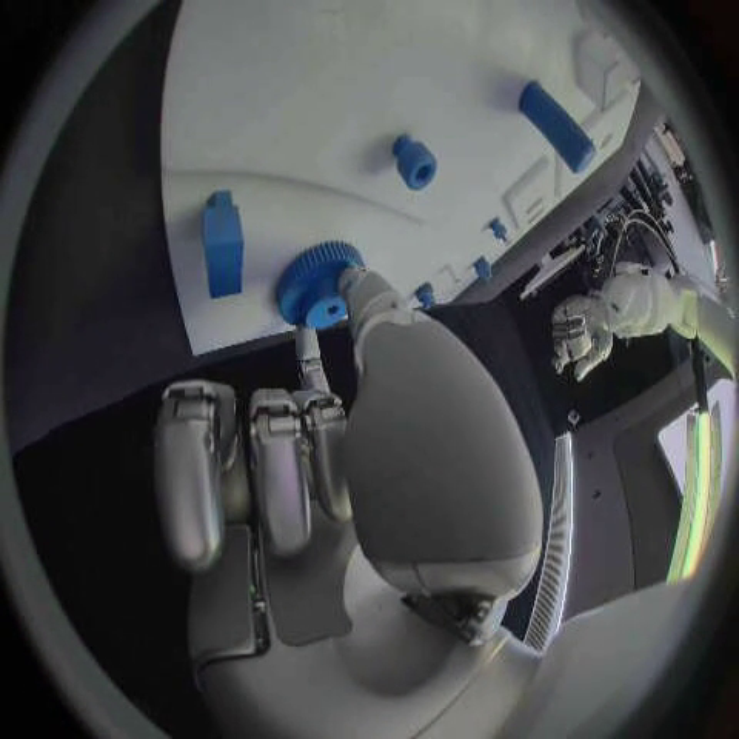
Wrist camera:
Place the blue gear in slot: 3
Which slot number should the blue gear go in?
The blue gear should go in slot 3.
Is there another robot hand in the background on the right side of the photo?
Yes, there is another robot hand on the right.
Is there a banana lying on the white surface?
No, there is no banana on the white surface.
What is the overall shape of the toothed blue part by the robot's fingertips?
Round, like a wheel
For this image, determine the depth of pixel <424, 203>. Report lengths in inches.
3.7 in
